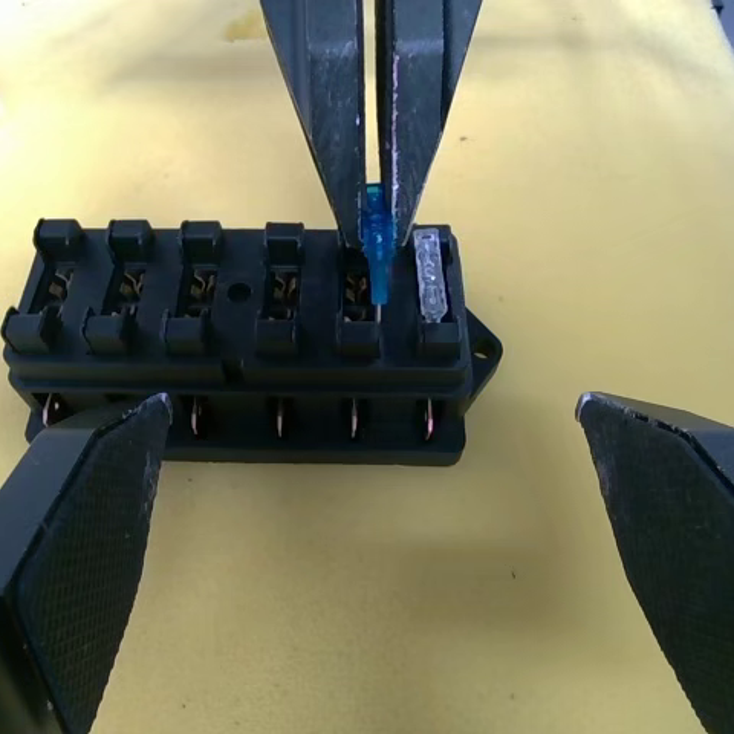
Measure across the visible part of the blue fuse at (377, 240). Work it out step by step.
Real span ≈ 2.2 cm
Endpoints: (373, 183), (383, 305)
Span in pixels = √((383 - 373)² + (305 - 183)²) = 122 px
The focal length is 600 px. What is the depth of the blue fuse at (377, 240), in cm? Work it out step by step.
Depth = focal length × real span / span in pixels = 600 × 2.2 / 122 = 10.8 cm
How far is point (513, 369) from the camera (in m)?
0.133
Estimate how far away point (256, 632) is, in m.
0.106
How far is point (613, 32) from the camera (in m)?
0.203
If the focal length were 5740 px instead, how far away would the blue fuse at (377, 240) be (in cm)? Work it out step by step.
Depth = focal length × real span / span in pixels = 5740 × 2.2 / 122 = 103.5 cm
